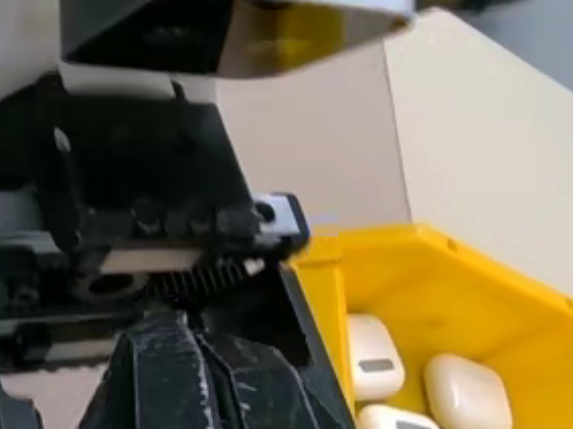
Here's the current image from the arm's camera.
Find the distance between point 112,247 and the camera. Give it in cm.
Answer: 12.6
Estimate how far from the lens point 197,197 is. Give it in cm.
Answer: 13.8
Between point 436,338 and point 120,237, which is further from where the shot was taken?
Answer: point 436,338
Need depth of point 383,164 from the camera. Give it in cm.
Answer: 53.7
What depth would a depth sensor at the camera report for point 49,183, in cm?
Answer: 12.9
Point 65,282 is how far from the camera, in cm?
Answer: 13.6
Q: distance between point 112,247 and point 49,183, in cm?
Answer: 1.6
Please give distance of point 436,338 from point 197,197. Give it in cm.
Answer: 31.6
